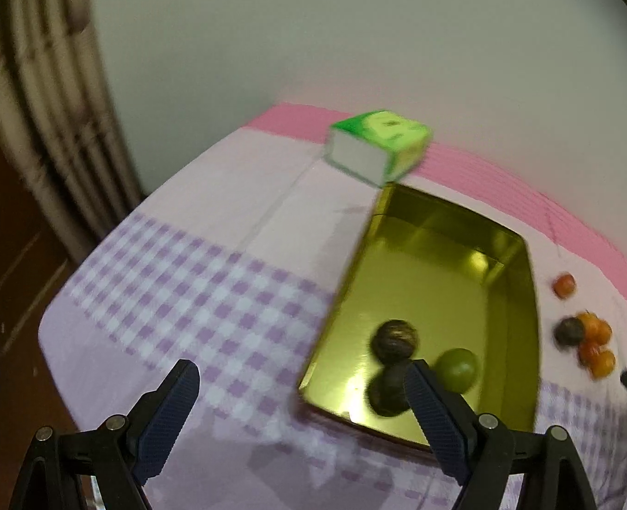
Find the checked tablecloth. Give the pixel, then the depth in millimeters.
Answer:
[211, 294], 242 millimeters

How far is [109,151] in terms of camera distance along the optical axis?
78.7cm

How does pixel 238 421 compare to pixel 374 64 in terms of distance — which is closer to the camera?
pixel 238 421

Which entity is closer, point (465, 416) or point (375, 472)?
point (465, 416)

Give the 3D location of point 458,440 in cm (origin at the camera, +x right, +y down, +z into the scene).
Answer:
(4.2, 5.0, 6.0)

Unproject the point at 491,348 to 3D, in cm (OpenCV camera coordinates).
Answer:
(16.9, 8.2, 22.1)

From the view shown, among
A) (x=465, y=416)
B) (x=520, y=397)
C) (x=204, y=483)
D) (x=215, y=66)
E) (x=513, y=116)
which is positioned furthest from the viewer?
(x=215, y=66)

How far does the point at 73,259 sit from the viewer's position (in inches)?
30.67

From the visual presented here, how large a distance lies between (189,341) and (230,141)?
0.343 m

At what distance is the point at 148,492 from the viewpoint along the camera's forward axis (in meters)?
0.126

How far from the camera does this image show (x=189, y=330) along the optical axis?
0.716 ft

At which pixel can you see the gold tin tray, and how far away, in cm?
(506, 266), 28.0 cm

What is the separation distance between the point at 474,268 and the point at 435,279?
5.8 cm

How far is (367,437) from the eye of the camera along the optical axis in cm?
17.2

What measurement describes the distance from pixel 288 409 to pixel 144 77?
0.899 meters

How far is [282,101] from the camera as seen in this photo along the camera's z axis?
0.554m

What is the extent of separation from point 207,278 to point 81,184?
2.913ft

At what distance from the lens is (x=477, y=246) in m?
0.294

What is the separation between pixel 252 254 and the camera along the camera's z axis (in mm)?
274

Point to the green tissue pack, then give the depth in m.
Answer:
[380,148], 0.325 m
